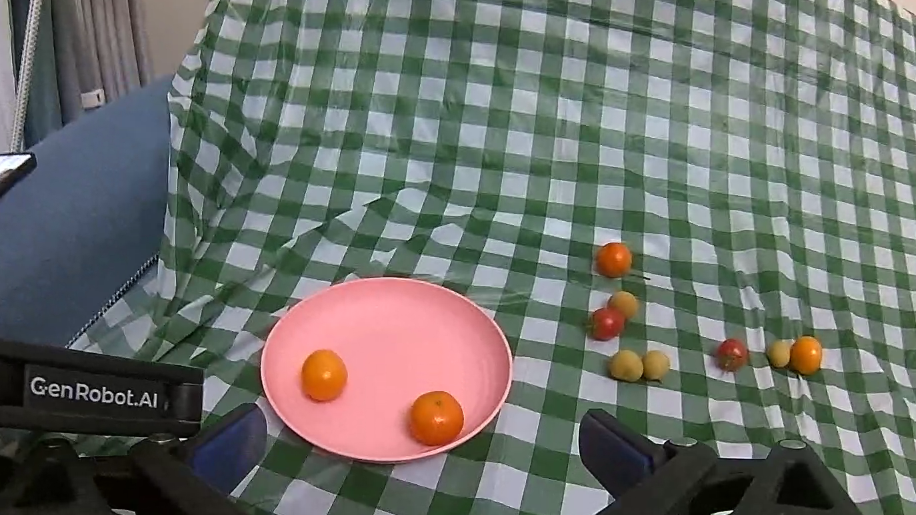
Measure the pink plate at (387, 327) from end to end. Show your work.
Actual size ≈ 19.5 cm
Endpoints: (261, 370), (512, 370)
Apparent size = 512 - 261 = 251 px
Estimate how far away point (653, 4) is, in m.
0.548
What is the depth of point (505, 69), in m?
0.606
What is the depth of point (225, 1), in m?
0.573
